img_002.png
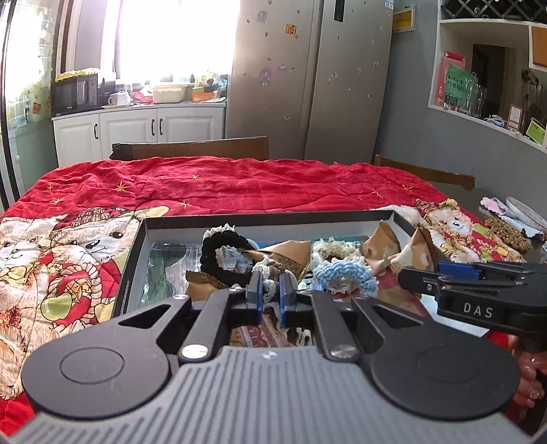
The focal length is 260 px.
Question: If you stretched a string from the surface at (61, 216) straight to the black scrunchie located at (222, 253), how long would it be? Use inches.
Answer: About 10.8 inches.

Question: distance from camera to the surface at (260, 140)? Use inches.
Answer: About 28.3 inches.

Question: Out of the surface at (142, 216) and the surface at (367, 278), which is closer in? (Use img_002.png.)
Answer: The surface at (367, 278).

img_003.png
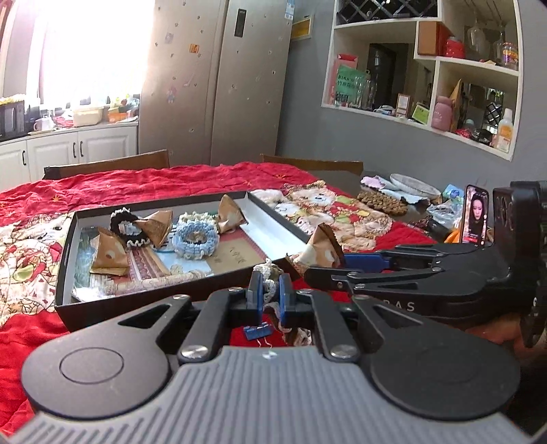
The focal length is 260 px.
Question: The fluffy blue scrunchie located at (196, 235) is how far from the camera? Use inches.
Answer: About 13.8 inches.

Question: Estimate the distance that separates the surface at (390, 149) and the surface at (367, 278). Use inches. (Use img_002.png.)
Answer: About 56.8 inches.

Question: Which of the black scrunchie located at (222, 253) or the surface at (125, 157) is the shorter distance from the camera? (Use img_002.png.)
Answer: The black scrunchie located at (222, 253).

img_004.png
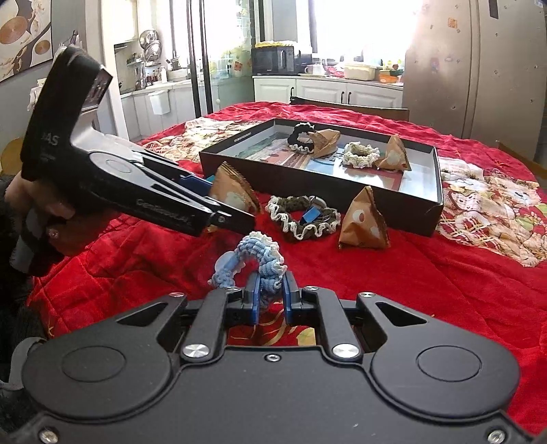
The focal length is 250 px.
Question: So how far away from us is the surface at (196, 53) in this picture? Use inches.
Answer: About 66.1 inches.

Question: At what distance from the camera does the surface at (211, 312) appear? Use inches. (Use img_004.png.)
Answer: About 2.9 inches.

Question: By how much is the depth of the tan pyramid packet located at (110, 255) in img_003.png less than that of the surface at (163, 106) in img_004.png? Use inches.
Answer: 94.6 inches.

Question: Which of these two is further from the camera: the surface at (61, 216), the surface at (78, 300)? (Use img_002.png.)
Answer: The surface at (61, 216).

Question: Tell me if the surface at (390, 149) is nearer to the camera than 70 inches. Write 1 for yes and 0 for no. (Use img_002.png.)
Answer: 1

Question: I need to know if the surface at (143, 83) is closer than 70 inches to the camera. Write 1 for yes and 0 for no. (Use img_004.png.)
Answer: 0

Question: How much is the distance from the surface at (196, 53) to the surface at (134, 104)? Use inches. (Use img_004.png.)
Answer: About 82.6 inches.

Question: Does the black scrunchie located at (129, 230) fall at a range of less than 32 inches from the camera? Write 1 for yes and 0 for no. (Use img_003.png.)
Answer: 1

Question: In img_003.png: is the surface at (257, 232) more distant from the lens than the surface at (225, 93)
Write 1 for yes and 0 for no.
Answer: 0

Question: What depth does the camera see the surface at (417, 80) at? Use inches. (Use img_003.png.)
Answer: About 66.0 inches.

